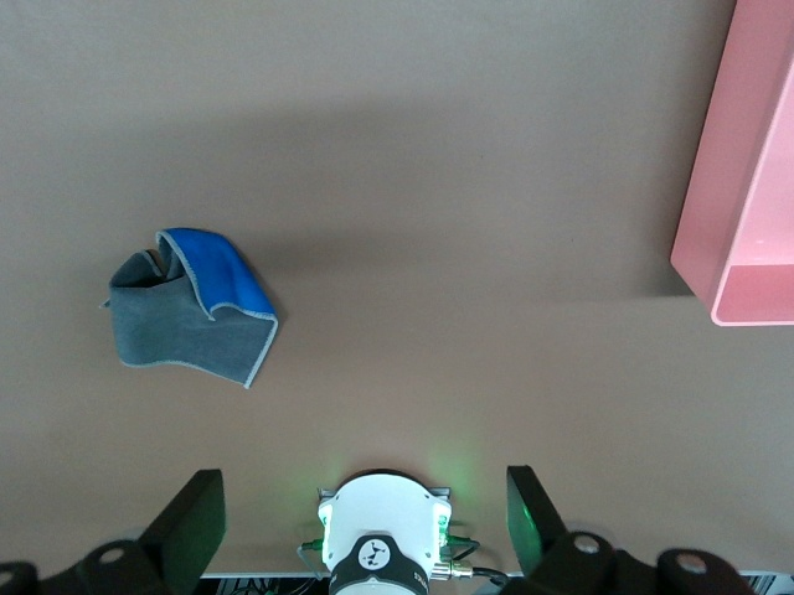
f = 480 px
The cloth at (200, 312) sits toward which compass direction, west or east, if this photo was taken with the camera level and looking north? West.
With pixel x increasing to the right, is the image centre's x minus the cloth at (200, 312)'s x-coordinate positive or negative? Positive.
